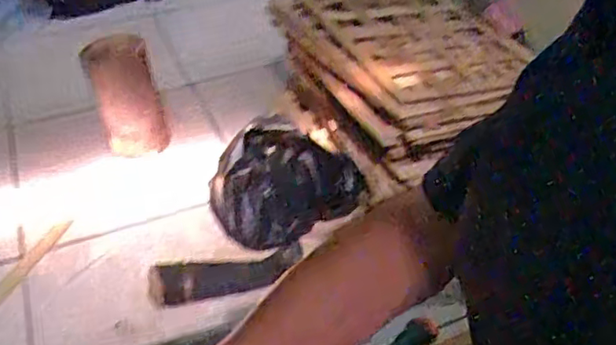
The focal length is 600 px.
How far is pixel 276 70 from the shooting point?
1064mm

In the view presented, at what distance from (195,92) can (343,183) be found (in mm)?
368

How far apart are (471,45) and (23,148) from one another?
2.271 feet

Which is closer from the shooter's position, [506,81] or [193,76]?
[506,81]

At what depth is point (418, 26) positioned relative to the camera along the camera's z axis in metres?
0.828

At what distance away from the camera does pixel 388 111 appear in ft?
2.228

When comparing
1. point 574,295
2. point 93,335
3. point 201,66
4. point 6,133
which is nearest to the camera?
point 574,295

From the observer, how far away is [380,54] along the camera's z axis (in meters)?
0.760

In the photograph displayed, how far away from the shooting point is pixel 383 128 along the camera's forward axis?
26.38 inches

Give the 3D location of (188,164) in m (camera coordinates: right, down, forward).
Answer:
(-0.214, -0.015, 1.076)

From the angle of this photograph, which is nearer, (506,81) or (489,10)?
(506,81)

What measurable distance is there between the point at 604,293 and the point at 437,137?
0.276 m

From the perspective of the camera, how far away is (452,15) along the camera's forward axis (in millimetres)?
843

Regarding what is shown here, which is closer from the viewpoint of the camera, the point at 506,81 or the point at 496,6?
the point at 506,81

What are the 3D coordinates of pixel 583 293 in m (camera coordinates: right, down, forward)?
(0.209, 0.092, 0.458)

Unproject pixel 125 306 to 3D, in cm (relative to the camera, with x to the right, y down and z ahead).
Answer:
(-19.9, 14.7, 65.9)

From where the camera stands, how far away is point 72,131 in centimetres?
96.0

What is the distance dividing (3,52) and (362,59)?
729 mm

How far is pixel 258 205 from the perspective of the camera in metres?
0.752

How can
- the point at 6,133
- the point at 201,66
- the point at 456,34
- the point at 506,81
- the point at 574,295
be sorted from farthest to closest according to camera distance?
the point at 201,66 > the point at 6,133 > the point at 456,34 > the point at 506,81 > the point at 574,295

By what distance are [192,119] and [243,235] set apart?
0.362 metres

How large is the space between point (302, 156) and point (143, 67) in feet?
1.103

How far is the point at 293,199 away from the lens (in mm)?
763
